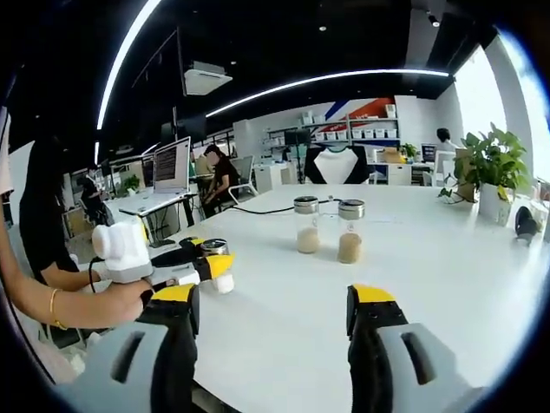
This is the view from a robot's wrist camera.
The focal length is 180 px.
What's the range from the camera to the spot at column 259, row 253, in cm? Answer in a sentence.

The z-distance from the camera to the spot at column 259, row 253 is 42.8 cm.

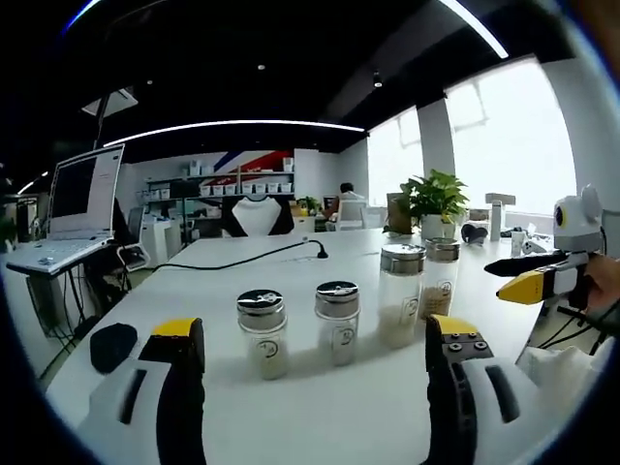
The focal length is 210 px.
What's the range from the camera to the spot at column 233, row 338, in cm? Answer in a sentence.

The z-distance from the camera to the spot at column 233, row 338 is 22.8 cm.

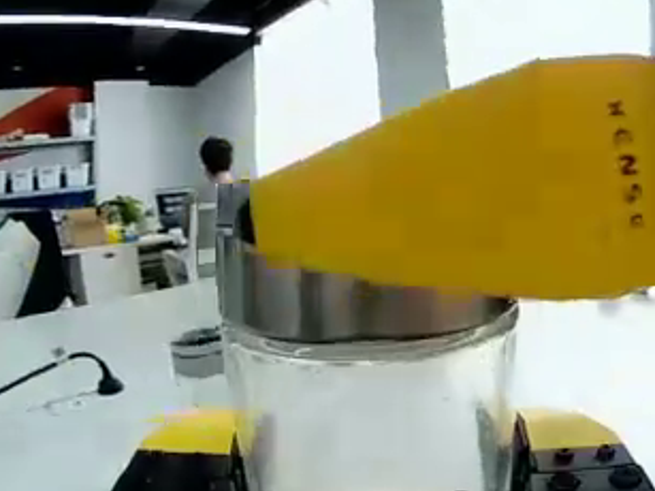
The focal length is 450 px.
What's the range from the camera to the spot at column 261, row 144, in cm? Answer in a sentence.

The z-distance from the camera to the spot at column 261, row 144 is 428.4 cm.

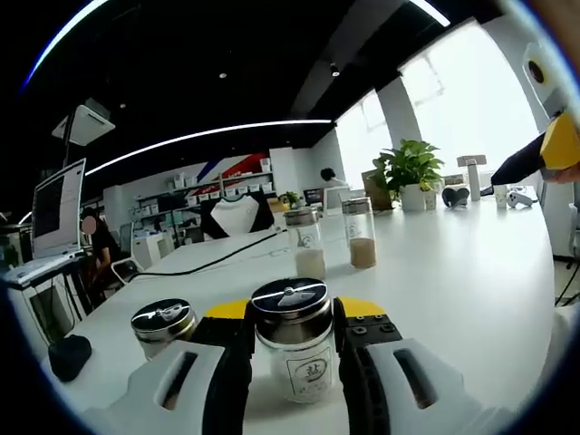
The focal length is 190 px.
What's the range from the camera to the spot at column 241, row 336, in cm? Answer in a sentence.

The z-distance from the camera to the spot at column 241, row 336 is 6.6 cm.

